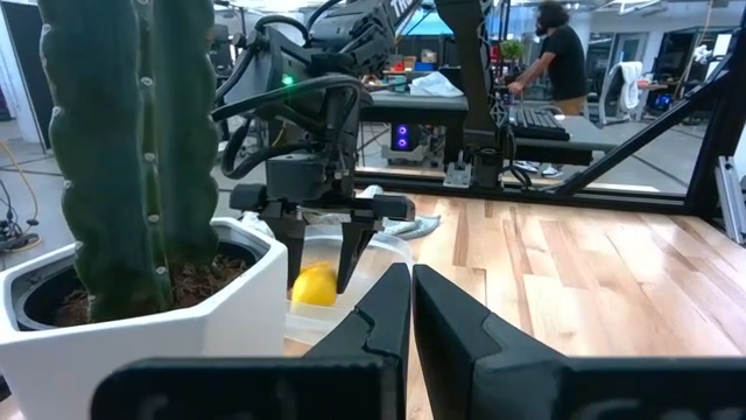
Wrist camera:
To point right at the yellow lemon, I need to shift 68 mm left and 129 mm down.
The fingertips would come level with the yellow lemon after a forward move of 211 mm.
